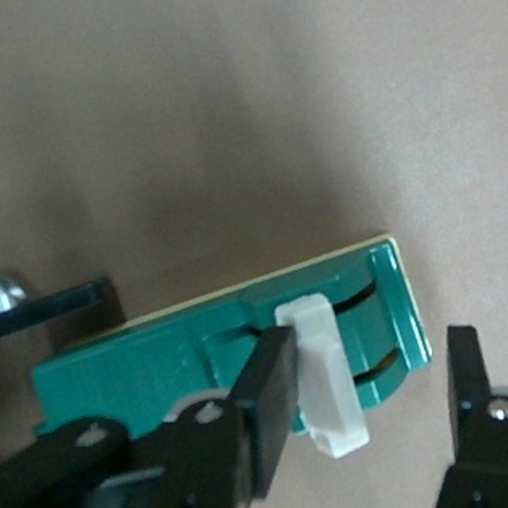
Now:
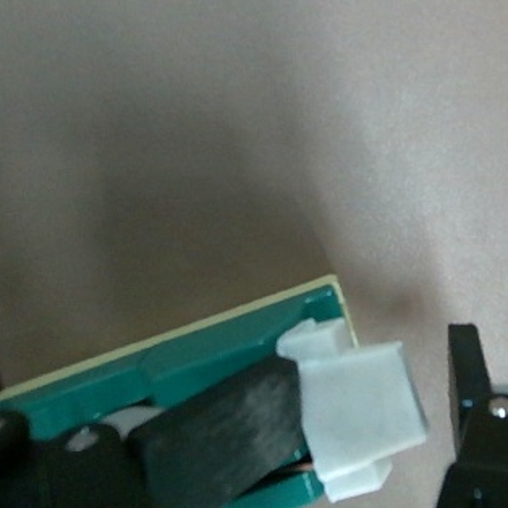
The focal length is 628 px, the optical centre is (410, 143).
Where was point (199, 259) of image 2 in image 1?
[280, 219]
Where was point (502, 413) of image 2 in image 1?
on the gripper
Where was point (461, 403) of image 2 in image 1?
on the gripper
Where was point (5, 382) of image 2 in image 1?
[130, 315]
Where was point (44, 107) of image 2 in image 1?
[154, 94]
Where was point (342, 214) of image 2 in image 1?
[397, 183]
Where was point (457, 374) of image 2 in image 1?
on the gripper
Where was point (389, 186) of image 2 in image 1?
[436, 160]
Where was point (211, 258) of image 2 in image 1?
[289, 218]
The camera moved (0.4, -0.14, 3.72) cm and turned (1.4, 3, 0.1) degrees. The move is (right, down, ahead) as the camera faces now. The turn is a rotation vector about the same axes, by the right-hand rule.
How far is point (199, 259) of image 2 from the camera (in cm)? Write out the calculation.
Match in image 1: (280, 219)
Lens distortion: small
Corrected for the turn = (280, 219) rotated by (-1.4, -3, -0.1) degrees = (245, 236)
Shift in x = 245 - 199 = 46 px
Pixels from centre = 245 - 410 = -165 px
Depth = (focal length * move right - pixels from centre * move ahead) / shift = (628 * 0.4 - (-165) * 3.72) / 46 = (251.2 - (-613.8)) / 46 = 865 / 46 = 18.8 cm
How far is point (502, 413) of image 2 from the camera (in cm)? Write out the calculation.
Match in image 1: it moves with the camera, so can't triangulate
Estimated depth ~ 11.6 cm
